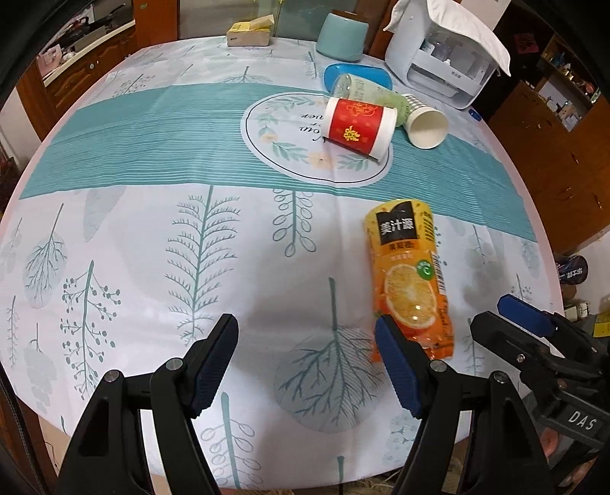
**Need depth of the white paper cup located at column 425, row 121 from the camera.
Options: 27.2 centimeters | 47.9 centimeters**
27.2 centimeters

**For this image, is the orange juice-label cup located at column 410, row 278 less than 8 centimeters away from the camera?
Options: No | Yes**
No

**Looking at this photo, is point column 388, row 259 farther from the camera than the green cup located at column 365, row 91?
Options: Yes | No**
No

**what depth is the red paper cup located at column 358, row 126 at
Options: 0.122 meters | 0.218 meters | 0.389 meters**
0.218 meters

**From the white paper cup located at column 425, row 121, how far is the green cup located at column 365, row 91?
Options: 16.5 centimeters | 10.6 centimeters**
10.6 centimeters

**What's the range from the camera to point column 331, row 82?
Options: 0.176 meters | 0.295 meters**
0.295 meters

